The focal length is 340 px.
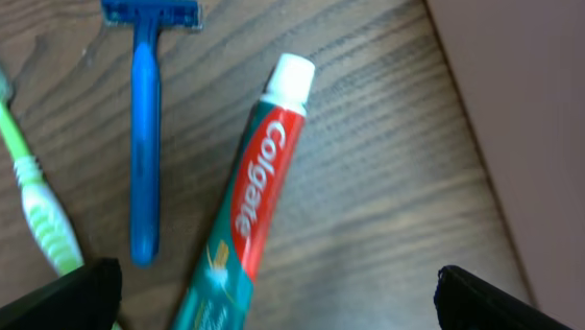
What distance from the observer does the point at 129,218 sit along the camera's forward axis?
0.487 ft

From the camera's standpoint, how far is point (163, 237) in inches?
5.93

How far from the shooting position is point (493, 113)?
5.95 inches

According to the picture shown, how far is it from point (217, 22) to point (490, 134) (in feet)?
0.44

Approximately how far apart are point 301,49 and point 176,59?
0.06 m

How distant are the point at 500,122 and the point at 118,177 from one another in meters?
0.17

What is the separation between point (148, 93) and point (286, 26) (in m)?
0.07

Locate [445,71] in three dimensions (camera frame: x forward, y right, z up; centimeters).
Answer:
(16.7, 7.4, 4.5)

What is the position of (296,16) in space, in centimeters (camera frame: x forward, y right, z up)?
(15.6, 0.2, 6.9)

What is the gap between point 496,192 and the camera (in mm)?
169

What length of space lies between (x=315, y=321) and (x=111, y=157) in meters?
0.12

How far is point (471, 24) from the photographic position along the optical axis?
0.469 ft

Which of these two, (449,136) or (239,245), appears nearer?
(239,245)

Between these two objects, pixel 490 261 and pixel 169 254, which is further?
pixel 490 261

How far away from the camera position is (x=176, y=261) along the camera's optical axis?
152 mm

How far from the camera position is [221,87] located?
6.01 inches

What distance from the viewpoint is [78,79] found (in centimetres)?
14.4

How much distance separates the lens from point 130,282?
0.15m

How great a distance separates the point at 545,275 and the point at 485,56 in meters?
0.10

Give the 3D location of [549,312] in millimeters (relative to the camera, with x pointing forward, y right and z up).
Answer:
(166, 121, -70)

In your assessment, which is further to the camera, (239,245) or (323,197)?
(323,197)
